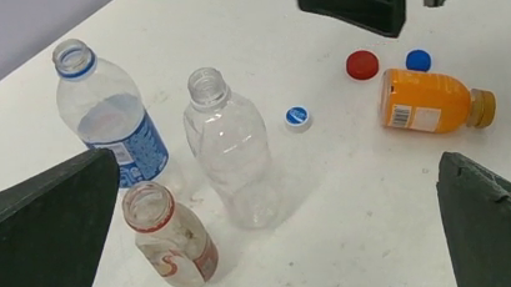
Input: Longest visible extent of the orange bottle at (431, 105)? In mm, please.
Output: 125 mm
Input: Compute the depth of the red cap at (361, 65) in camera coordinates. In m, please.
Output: 0.669 m
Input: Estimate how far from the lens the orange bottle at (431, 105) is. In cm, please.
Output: 56.5 cm
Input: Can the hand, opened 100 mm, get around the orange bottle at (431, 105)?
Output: yes
